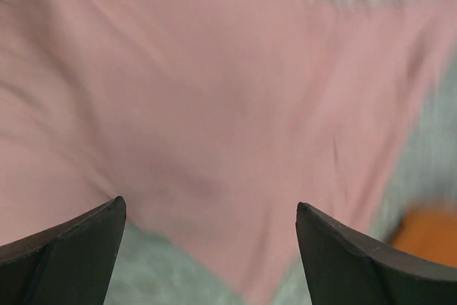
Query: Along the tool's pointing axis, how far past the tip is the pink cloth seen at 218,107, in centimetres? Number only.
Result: 16.2
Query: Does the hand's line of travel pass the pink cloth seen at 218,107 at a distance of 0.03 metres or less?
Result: No.
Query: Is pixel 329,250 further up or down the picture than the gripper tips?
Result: Down.
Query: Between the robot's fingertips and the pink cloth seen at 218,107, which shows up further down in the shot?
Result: The robot's fingertips.
